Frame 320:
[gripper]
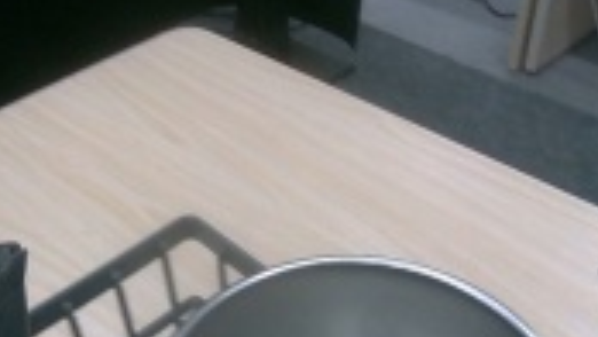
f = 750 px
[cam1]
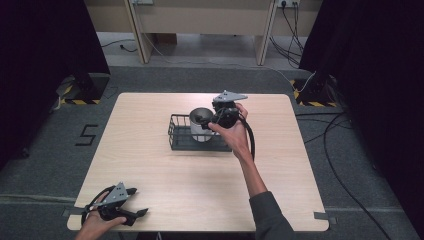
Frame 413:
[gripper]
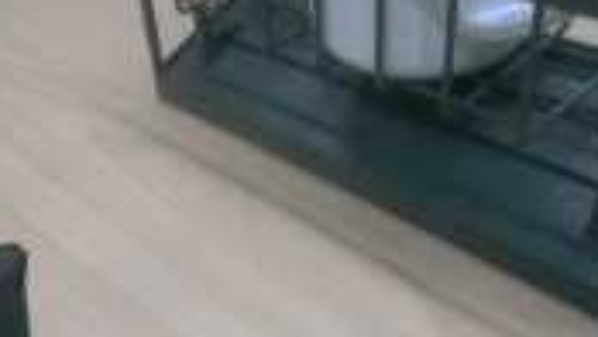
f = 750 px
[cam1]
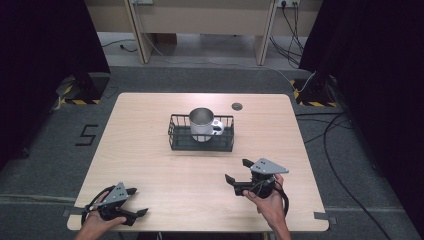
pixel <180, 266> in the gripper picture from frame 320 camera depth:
1.3 ft.
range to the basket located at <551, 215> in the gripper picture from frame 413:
0.8 ft.
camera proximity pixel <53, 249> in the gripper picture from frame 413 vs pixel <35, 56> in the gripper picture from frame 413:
Pixel <53, 249> in the gripper picture from frame 413.
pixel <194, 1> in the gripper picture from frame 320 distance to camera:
4.0 ft.
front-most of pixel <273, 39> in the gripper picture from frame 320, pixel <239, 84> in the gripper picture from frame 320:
Pixel <239, 84> in the gripper picture from frame 320.
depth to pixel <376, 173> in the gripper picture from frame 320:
1.5 ft.
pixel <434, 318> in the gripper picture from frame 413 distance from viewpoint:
0.8 ft.
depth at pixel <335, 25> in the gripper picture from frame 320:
5.0 ft.
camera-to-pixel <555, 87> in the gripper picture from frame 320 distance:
5.5 ft.
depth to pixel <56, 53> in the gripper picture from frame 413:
1.3 ft.
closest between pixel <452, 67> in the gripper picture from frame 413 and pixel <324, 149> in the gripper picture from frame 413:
Pixel <452, 67> in the gripper picture from frame 413.
